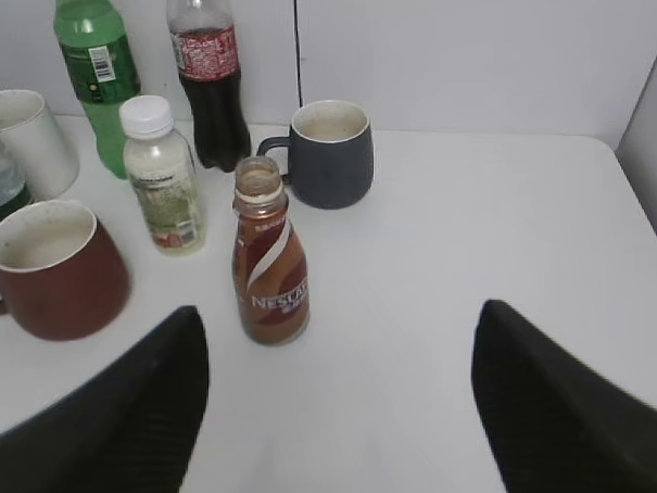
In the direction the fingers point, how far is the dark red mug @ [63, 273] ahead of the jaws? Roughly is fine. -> ~9 inches
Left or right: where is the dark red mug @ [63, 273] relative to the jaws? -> left
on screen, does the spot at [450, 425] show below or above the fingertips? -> below
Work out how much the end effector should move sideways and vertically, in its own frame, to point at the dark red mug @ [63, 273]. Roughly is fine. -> 8 inches to the left and 4 inches down
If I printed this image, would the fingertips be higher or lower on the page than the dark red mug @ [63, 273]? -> lower
